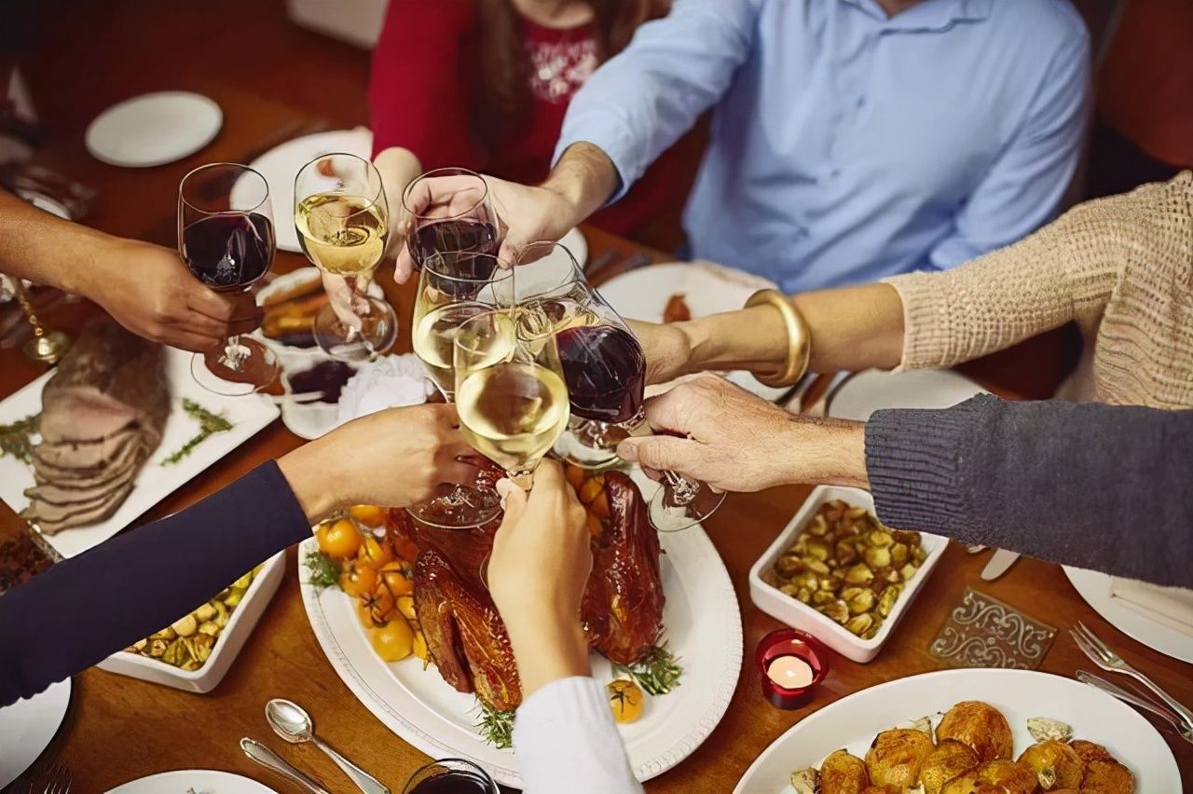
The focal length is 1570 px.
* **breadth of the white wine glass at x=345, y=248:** 6.5 cm
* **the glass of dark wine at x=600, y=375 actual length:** 22.0 cm
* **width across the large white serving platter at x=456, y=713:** 28.1 cm
